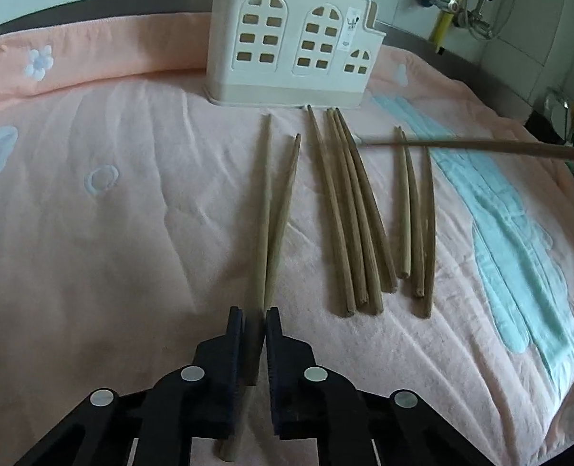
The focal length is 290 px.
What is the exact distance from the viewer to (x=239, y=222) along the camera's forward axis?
169mm

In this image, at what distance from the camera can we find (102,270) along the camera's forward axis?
0.416ft

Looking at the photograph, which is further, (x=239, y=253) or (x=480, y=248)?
(x=480, y=248)

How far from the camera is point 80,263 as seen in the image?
0.126 m

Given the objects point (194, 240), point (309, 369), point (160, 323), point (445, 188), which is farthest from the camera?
point (445, 188)

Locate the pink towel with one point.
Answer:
(60, 230)

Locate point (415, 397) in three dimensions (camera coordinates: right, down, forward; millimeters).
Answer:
(37, 44, 66)

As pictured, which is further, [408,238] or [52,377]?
[408,238]

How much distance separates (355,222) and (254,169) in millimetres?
80

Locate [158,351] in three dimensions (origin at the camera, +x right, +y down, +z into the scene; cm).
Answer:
(-5.4, 5.1, 11.0)

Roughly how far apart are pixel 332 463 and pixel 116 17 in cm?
40.8

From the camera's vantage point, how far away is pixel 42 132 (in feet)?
0.625

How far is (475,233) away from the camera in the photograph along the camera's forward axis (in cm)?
22.9

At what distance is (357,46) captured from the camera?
0.887 ft

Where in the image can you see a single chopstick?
[465,145]

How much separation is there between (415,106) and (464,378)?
0.441 meters

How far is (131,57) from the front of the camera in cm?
26.6

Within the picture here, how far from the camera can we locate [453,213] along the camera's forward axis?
235 mm

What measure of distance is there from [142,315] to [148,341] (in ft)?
0.044
